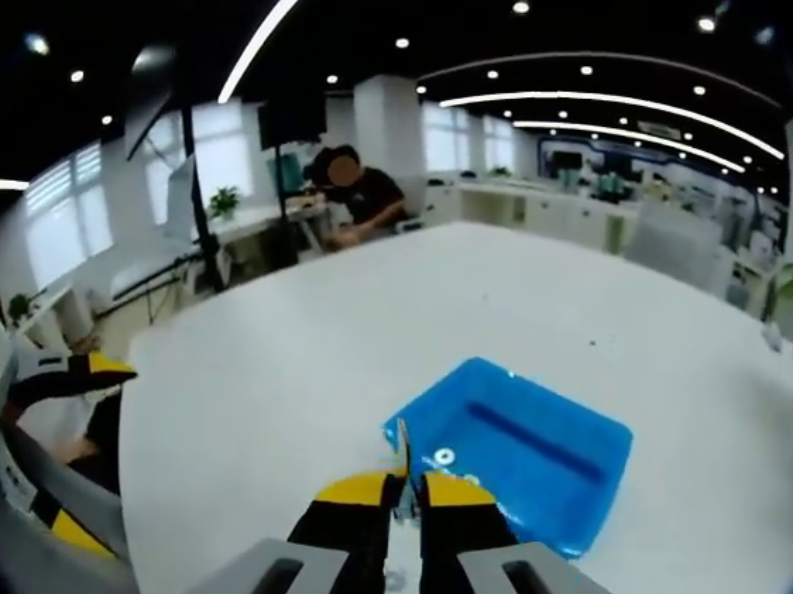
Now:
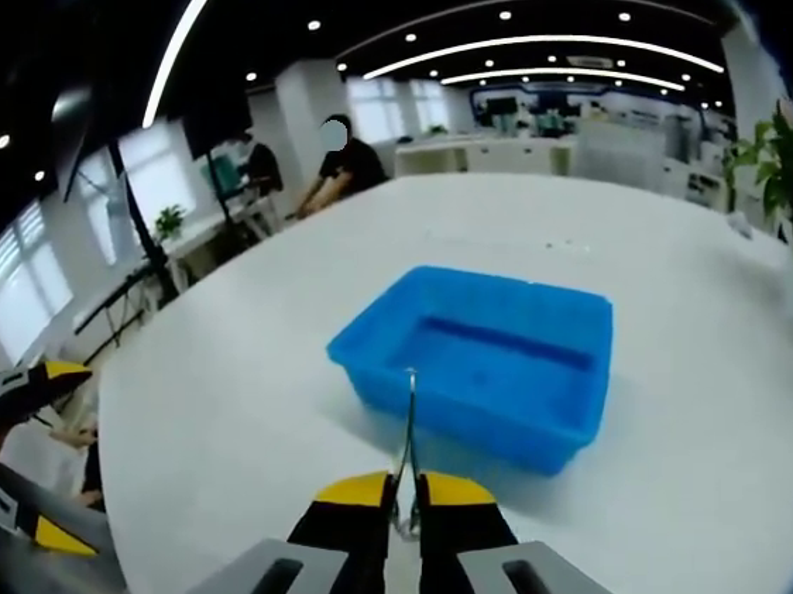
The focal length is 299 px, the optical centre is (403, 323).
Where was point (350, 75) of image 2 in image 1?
[427, 99]
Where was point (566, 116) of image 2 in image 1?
[627, 181]
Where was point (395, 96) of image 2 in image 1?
[467, 129]
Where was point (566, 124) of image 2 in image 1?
[626, 189]
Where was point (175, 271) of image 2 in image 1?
[221, 255]
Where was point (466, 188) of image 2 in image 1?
[520, 250]
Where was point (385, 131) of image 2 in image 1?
[451, 162]
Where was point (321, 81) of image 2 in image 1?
[398, 98]
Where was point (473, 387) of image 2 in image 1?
[498, 480]
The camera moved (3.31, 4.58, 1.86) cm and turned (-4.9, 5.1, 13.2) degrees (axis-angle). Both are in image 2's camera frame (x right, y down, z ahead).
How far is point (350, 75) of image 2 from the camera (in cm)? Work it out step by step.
Match in image 1: (427, 99)
Lens distortion: too large to triangulate
Depth by eye ≈ 346.5 cm
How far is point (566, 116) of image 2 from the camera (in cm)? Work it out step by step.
Match in image 1: (627, 181)
Lens distortion: too large to triangulate
Depth by eye ≈ 331.9 cm
